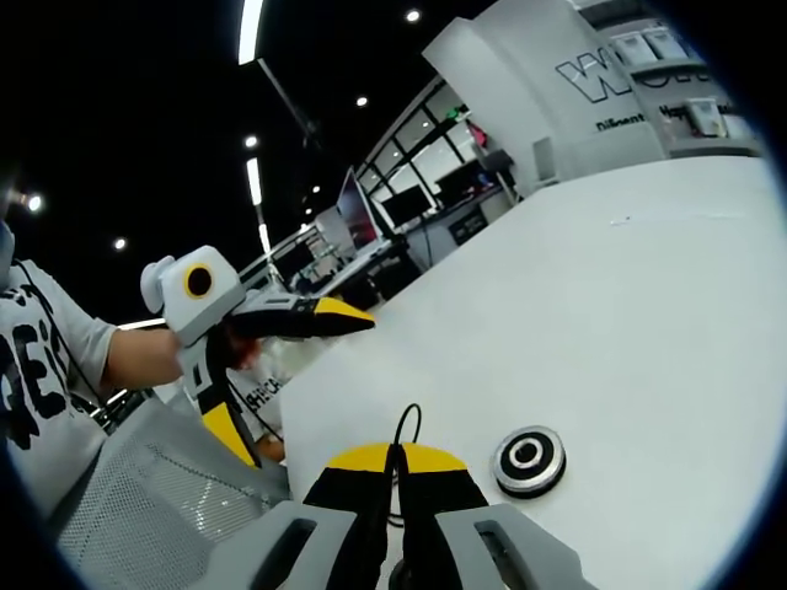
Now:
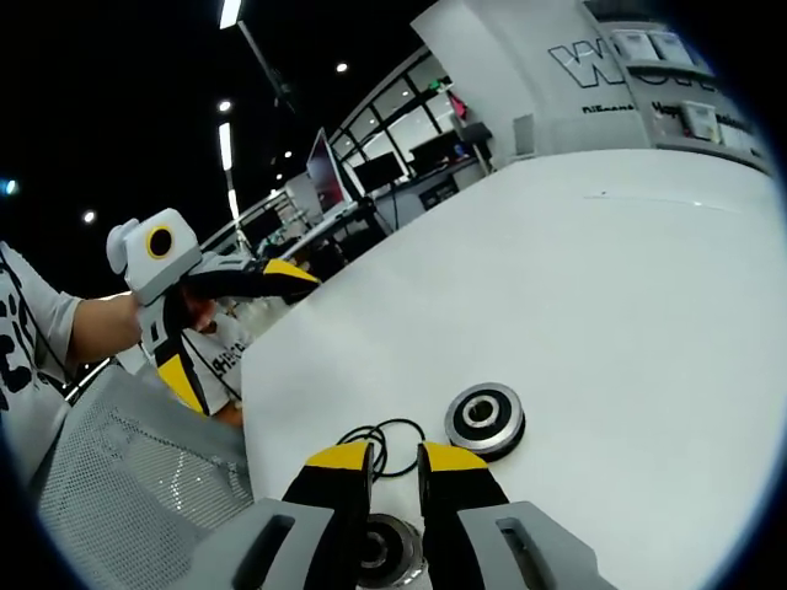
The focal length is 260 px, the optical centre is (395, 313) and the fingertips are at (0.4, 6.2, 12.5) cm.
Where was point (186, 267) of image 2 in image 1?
[228, 306]
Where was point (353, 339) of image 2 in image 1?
[397, 380]
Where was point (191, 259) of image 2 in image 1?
[233, 299]
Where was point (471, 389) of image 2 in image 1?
[517, 432]
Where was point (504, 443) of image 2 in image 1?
[546, 482]
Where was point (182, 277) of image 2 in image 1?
[225, 316]
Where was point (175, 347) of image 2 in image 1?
[221, 393]
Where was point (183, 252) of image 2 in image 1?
[225, 291]
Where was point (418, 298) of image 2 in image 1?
[458, 338]
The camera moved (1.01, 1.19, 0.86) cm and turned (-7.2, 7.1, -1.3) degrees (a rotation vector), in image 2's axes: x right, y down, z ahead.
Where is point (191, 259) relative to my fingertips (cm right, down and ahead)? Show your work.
In image 1: (233, 299)
Lens distortion: too large to triangulate
Depth ≈ 18.4 cm
Right of the camera ≈ -19.1 cm
Down from the camera ≈ -5.0 cm
From the fingertips = (right, down, depth) - fingertips = (-19.1, -5.0, 18.4) - (0.4, 6.2, 12.5) = (-19.5, -11.2, 5.9) cm
Would closing now pinch that exact spot? no
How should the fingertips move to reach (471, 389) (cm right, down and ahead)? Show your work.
In image 1: (517, 432)
Lens distortion: too large to triangulate
Depth ≈ 13.9 cm
Right of the camera ≈ 4.3 cm
Down from the camera ≈ 4.3 cm
From the fingertips = (right, down, depth) - fingertips = (4.3, 4.3, 13.9) - (0.4, 6.2, 12.5) = (3.9, -1.9, 1.4) cm
Would closing now pinch that exact spot? no
